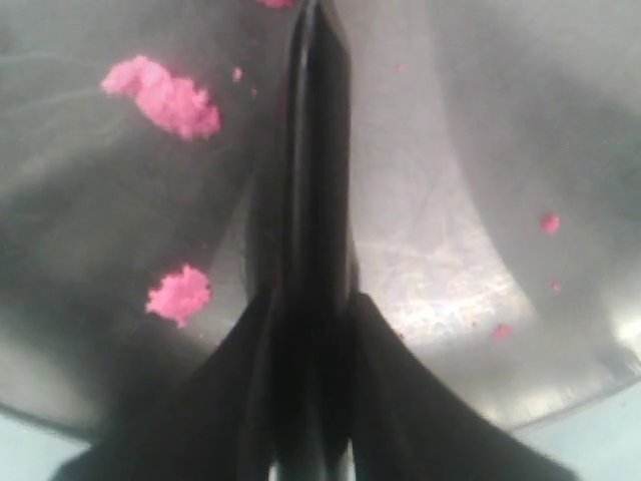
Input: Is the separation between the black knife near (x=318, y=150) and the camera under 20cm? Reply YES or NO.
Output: YES
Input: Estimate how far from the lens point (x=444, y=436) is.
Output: Depth: 6.8cm.
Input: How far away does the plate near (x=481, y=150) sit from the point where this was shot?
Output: About 11.6cm.
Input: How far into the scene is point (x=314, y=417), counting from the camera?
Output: Around 11.2cm.
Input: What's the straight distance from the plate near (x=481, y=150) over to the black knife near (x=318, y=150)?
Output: It's about 3.9cm.
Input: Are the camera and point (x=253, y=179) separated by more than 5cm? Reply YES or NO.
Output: YES
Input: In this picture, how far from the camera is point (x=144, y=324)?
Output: Maybe 11.6cm.
